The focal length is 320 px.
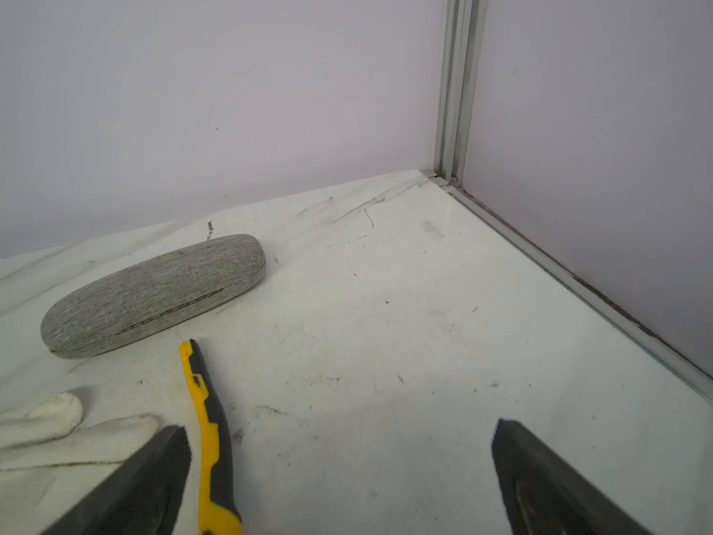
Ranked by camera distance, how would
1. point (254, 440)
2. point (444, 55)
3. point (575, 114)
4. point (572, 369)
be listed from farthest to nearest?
point (444, 55), point (575, 114), point (572, 369), point (254, 440)

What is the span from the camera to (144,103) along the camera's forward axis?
0.319m

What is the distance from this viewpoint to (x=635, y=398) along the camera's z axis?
0.643 ft

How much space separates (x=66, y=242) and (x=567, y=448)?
1.609 feet

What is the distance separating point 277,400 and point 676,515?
19.6 cm

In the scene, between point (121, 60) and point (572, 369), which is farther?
point (121, 60)

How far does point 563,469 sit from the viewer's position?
0.251 ft

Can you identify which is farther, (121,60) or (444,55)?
(444,55)

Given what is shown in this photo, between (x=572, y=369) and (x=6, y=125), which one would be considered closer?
(x=572, y=369)

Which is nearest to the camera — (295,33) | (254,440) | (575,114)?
(254,440)

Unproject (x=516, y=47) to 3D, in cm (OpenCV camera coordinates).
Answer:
(15.8, -20.5, 32.2)

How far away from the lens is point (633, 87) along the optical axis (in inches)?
9.56

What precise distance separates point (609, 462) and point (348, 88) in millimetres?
382

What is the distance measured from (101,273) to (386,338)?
280 millimetres

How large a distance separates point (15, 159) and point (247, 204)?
0.235 m

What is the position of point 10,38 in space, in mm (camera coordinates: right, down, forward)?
(-309, -191, 261)

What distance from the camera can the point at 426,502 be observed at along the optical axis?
159 mm

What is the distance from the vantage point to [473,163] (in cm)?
41.9

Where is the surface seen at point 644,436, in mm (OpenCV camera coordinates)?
(149, 82, 181)

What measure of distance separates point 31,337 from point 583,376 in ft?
1.302

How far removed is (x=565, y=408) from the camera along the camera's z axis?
0.630 feet

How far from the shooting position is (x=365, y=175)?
1.461 feet

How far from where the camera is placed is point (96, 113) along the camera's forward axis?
310 mm
